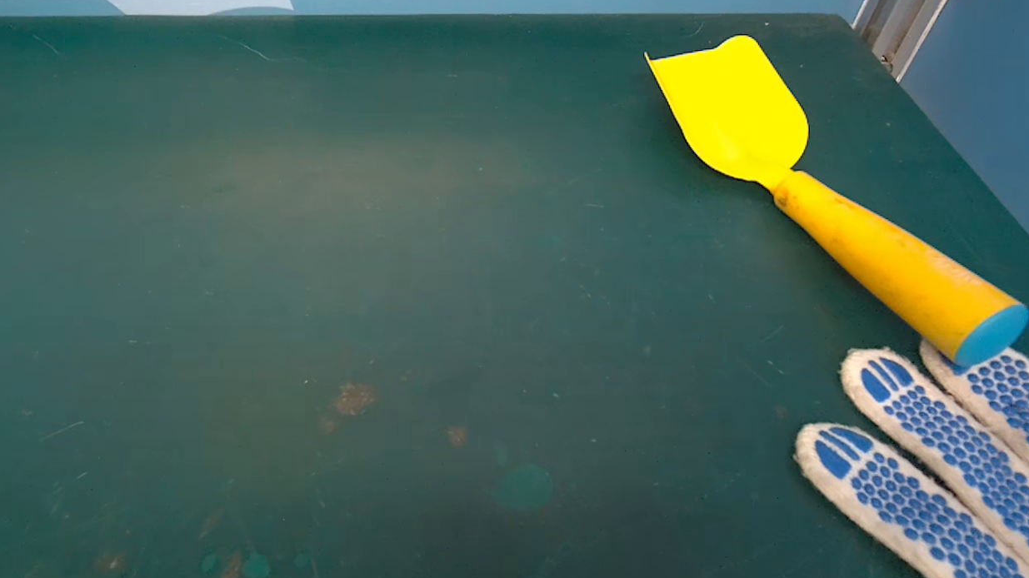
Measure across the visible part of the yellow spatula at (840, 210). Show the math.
True size ~ 19.4 cm
Edge pixels: (683, 55), (989, 357)
Apparent size = sqrt((989 - 683)**2 + (357 - 55)**2) = 430 px
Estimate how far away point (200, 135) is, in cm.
31.1
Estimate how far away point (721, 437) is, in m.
0.203
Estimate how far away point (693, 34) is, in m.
0.381
